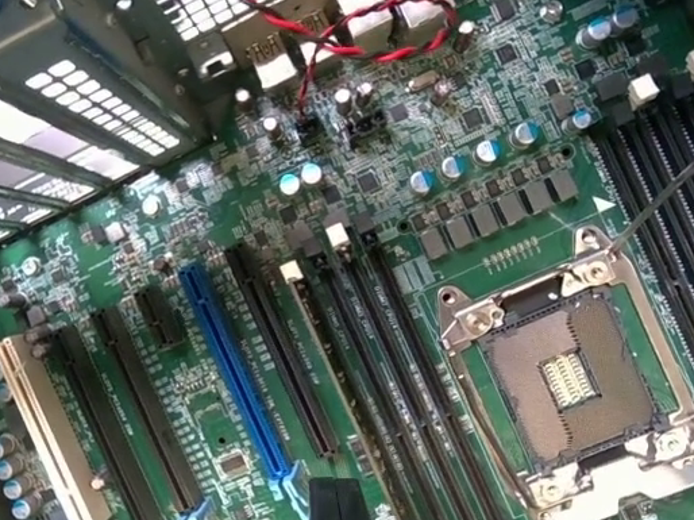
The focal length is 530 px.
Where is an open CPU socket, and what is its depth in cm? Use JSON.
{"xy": [573, 382], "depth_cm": 20.4}
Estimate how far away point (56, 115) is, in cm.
14.3
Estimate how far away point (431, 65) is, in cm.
20.5
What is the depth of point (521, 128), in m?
0.194
